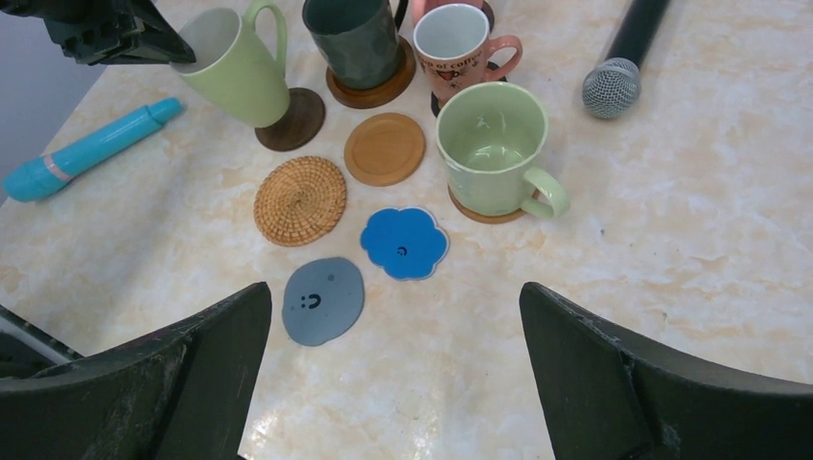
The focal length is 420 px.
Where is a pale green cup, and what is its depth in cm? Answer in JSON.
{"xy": [492, 119], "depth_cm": 37.0}
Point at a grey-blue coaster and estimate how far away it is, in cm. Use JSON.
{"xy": [326, 283], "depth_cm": 40.8}
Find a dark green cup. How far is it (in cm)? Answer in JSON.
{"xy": [365, 57], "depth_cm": 43.2}
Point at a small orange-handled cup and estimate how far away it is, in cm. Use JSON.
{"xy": [455, 47], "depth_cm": 40.4}
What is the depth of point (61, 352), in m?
0.448
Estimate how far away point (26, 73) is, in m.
0.587
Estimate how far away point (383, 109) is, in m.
0.476
